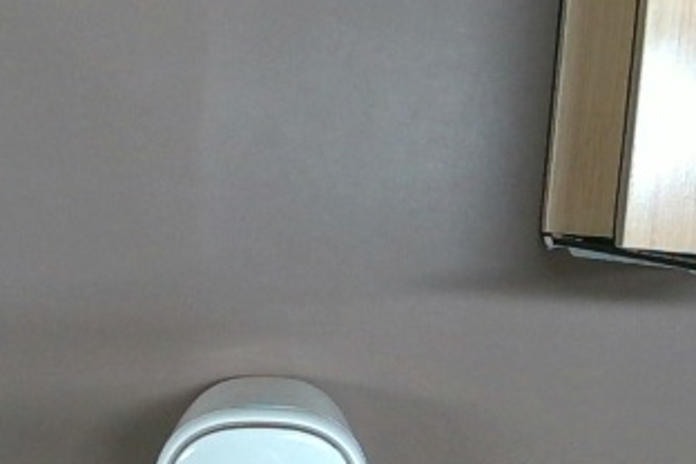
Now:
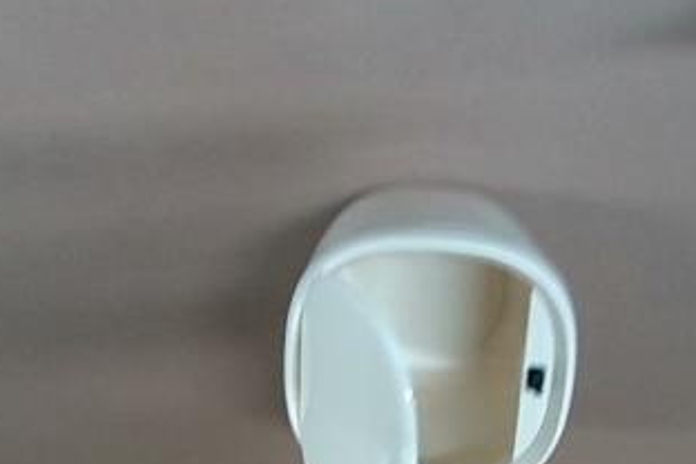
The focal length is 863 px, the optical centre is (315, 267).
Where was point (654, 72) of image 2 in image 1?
[437, 306]
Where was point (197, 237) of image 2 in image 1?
[82, 408]
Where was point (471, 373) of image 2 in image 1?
out of view
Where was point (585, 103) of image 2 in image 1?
[388, 325]
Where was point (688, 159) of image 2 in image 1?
[461, 371]
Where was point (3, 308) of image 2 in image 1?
out of view
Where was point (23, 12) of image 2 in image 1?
out of view
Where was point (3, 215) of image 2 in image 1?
out of view
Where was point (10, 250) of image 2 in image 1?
out of view
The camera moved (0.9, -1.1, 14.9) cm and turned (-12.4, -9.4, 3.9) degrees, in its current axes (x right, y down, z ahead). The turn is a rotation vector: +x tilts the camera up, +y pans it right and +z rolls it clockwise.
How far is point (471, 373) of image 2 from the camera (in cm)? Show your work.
Match in image 1: out of view, so can't triangulate
Estimated depth ≈ 50.8 cm
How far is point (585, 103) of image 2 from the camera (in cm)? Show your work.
Match in image 1: (388, 325)
Lens distortion: small
Without the rotation = (388, 325) rotated by (12.4, 9.4, -3.9) degrees = (533, 126)
Parallax in x = 533 - 585 = -52 px
Pixels from centre = 533 - 315 = 218 px
Depth = (focal length * move right - pixels from centre * move ahead) / parallax = (863 * 0.9 - 218 * 14.9) / (-52) = (776.7 - 3248.2) / (-52) = -2471.5 / (-52) = 47.5 cm
